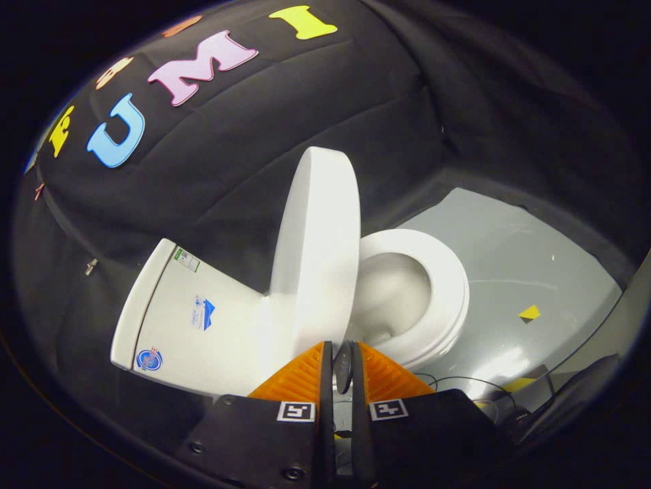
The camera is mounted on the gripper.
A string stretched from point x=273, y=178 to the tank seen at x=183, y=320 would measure 0.682 m.
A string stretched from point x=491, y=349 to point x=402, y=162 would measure 0.970 m.
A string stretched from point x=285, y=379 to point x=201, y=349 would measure 0.369 m.
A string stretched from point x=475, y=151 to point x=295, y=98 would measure 0.901 m.
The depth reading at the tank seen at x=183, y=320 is 0.346 m.
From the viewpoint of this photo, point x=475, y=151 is 0.821 m away.
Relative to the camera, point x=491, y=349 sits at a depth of 0.478 m.
